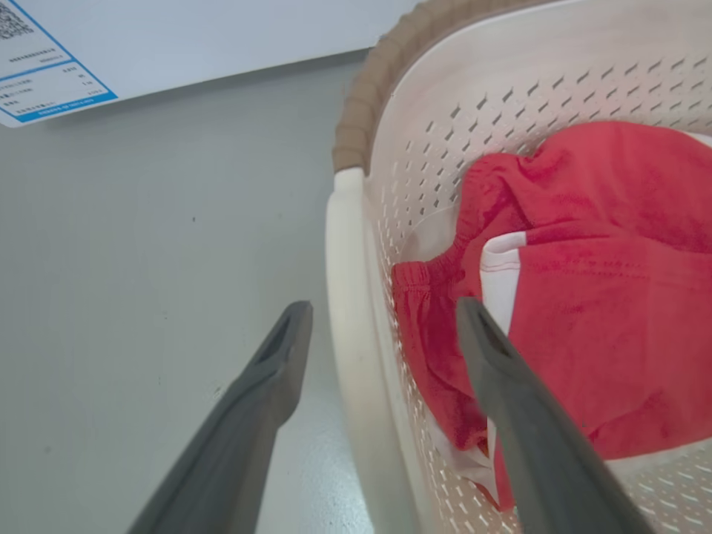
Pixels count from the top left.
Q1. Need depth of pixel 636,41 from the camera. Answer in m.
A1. Roughly 0.152 m from the viewpoint.

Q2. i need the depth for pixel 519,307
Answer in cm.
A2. Depth: 16.8 cm.

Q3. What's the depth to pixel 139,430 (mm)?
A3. Maybe 258 mm.

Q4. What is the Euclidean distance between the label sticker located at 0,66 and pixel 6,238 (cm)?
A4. About 12.7 cm, straight-line.

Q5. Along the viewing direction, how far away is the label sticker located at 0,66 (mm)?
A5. 231 mm or so.

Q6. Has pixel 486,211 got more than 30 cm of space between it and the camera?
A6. no

